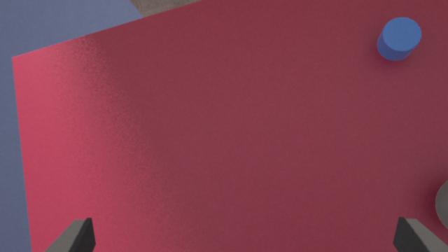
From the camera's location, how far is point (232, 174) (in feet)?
0.971

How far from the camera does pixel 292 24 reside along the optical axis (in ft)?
1.016

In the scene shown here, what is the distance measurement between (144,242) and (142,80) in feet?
0.441

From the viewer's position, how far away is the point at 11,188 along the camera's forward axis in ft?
4.452

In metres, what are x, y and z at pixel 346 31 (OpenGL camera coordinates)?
(0.099, 0.076, -0.301)

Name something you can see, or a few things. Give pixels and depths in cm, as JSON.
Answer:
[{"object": "cylinder", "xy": [399, 39], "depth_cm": 27.2}]

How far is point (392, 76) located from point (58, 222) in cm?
29.6

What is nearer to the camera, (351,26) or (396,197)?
(396,197)

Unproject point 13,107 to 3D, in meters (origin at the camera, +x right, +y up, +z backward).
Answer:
(-0.800, 0.070, -1.417)

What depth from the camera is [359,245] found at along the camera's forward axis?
270mm

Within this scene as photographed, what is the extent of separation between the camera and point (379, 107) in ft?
0.936

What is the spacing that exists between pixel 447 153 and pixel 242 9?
0.640ft

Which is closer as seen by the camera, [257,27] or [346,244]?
[346,244]

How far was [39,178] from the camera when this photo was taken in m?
0.325

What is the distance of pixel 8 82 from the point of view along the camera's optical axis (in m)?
1.441

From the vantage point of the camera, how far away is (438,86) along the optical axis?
0.281 m

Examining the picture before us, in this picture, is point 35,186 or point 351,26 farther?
point 35,186

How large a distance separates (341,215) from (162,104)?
0.551ft
